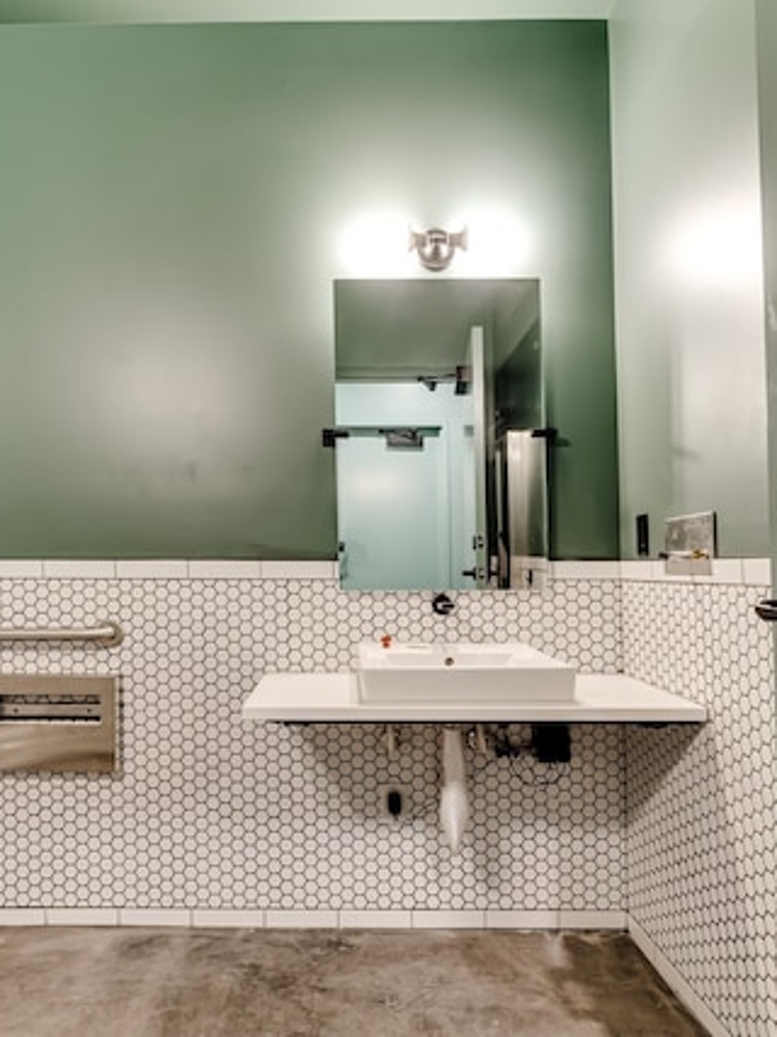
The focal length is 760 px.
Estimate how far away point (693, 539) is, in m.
1.872
